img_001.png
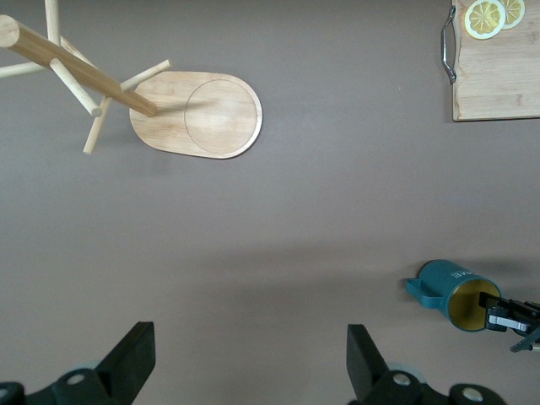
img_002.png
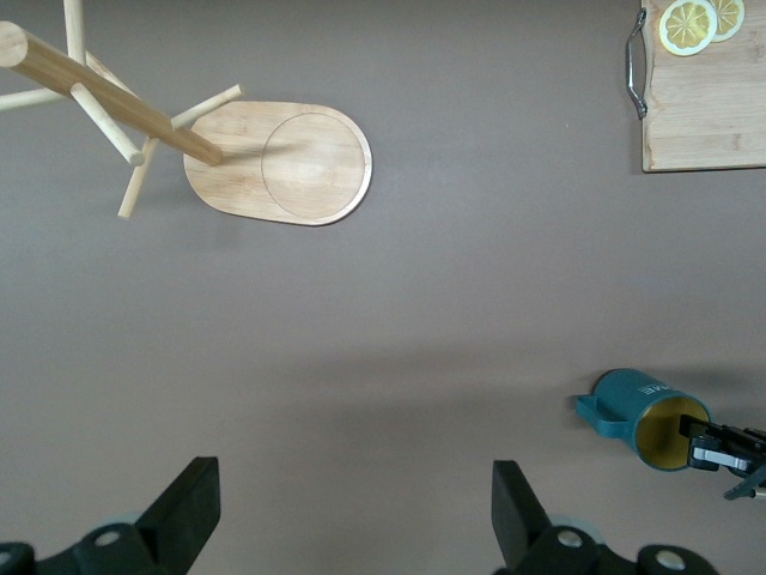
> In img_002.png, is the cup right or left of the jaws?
right
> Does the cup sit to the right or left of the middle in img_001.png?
right
